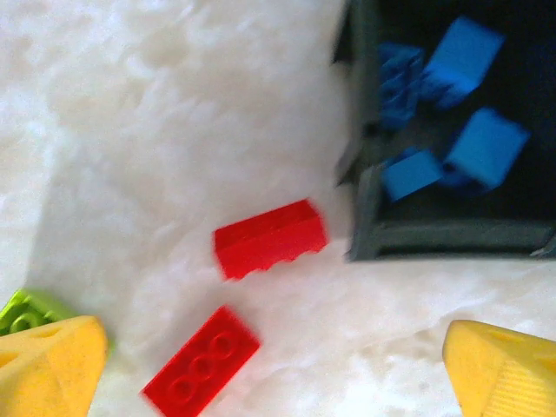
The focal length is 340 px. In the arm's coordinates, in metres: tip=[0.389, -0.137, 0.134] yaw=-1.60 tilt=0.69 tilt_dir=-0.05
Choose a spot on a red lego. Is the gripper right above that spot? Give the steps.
Red lego: pixel (222, 345)
Going straight down, the gripper lands at: (271, 311)
Gap right in the picture ≈ -0.028 m
Gap up in the picture ≈ -0.017 m
Picture right, in the arm's axes = (cos(yaw), sin(yaw)) = (cos(-1.60), sin(-1.60)) = (-0.029, -1.000)
Picture up, in the arm's axes = (-sin(yaw), cos(yaw)) = (1.000, -0.029)
Move = gap right × picture right + gap up × picture up = -0.028 × (-0.029, -1.000) + (-0.017) × (1.000, -0.029) = (-0.016, 0.028) m
New position = tip + move = (0.389, -0.137) + (-0.016, 0.028) = (0.373, -0.109) m
Distance to move = √((-0.016)² + 0.028²) = 0.032 m
Lined up (within 0.02 m)? 0.032 ≥ 0.02, so no
